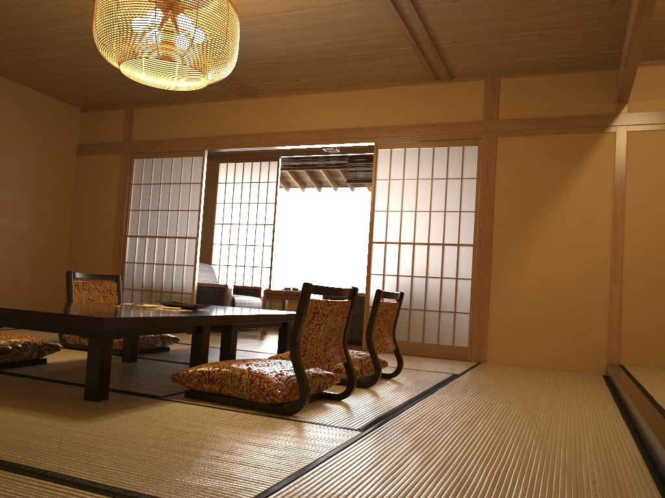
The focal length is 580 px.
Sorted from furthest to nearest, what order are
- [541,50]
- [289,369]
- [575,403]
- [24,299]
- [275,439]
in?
[24,299] → [541,50] → [575,403] → [289,369] → [275,439]

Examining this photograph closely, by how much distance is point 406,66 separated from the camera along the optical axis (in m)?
4.97

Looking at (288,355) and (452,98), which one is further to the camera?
(452,98)

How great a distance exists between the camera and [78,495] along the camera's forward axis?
1343 mm

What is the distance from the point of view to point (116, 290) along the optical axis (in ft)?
14.8

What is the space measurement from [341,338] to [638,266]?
9.64 feet

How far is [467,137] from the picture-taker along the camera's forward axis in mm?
5056

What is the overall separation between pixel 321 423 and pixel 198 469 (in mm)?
739

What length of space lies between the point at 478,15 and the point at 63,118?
4.87 meters

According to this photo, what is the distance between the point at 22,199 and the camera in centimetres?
616

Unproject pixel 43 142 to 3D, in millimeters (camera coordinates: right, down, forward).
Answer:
(-3204, -1303, 6376)

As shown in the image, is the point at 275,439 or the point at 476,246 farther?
the point at 476,246

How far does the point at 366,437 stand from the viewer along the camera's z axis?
207cm

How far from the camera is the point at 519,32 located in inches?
166

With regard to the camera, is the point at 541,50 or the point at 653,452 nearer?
the point at 653,452

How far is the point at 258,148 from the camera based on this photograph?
19.4ft

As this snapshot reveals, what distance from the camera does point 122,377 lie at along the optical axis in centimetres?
301

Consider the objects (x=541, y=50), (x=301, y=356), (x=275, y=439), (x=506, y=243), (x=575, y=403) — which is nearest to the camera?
(x=275, y=439)

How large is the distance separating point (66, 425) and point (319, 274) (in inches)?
475

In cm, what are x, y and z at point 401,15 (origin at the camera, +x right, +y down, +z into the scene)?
(48, -173, 407)

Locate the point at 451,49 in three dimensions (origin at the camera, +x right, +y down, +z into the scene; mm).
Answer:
(948, -1680, 4579)

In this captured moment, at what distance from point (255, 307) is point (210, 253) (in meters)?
1.57

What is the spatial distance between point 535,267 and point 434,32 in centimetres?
204
